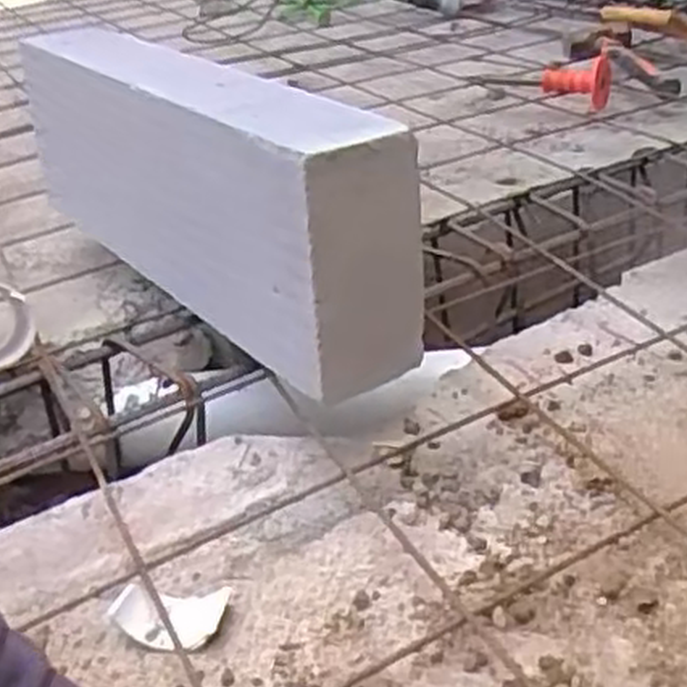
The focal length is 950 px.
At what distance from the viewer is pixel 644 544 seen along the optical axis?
0.620 meters

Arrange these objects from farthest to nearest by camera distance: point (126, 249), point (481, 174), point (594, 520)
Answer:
1. point (481, 174)
2. point (126, 249)
3. point (594, 520)

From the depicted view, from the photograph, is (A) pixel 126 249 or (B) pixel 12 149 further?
(B) pixel 12 149

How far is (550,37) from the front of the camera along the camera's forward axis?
184.8 cm

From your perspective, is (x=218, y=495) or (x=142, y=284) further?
(x=142, y=284)

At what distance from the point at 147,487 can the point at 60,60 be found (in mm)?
485

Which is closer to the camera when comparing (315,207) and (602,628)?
(602,628)

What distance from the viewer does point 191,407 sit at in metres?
0.801

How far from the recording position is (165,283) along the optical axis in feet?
3.049

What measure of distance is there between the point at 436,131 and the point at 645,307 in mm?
615

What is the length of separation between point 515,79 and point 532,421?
92.4cm

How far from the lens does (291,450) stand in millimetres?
783

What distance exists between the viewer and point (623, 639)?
57.0cm

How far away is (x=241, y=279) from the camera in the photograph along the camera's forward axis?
0.790 metres

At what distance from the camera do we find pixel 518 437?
29.53 inches

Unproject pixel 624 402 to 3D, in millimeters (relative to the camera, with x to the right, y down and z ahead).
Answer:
(231, 48, 777)

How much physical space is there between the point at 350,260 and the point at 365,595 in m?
0.234

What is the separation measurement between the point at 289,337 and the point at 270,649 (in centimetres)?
23.1

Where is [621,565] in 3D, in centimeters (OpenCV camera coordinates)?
(17.7, 14.0, 60.9)

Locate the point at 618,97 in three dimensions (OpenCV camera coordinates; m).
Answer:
(0.428, -0.383, 1.434)

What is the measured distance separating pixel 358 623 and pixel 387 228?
275mm

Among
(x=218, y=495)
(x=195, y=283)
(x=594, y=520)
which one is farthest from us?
(x=195, y=283)

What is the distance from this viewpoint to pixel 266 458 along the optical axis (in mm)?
781
